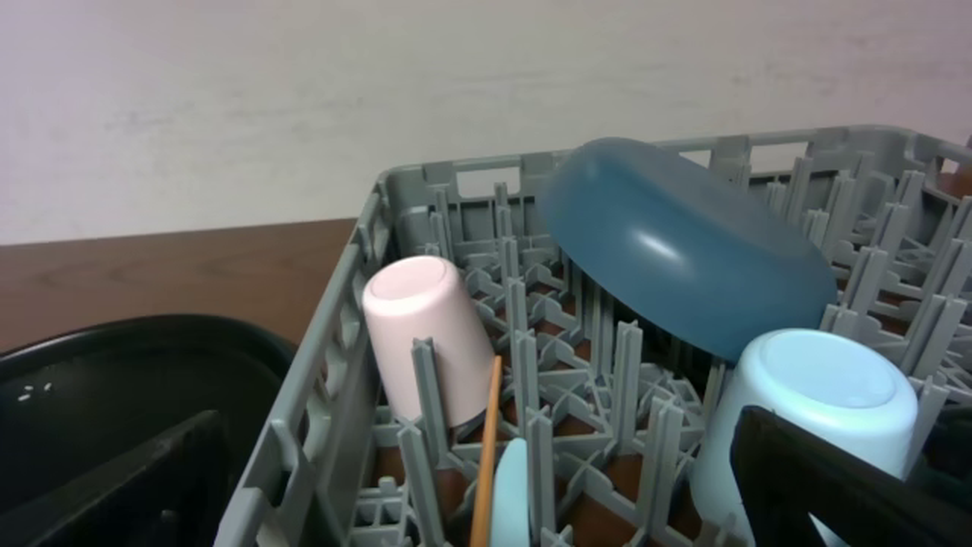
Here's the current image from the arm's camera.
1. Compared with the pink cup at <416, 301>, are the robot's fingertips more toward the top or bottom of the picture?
The robot's fingertips are nearer the bottom of the picture than the pink cup at <416, 301>.
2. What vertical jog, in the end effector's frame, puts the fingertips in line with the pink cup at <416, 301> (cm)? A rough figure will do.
Go 5 centimetres down.
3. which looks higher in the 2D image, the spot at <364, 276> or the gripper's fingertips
The spot at <364, 276> is higher in the 2D image.
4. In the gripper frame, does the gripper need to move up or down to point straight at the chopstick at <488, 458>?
Move down.
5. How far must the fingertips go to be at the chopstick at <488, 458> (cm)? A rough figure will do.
Estimated at 17 centimetres.
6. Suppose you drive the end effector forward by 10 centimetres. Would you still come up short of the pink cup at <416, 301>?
Yes
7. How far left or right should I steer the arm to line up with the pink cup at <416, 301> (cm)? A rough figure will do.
4 centimetres to the left.
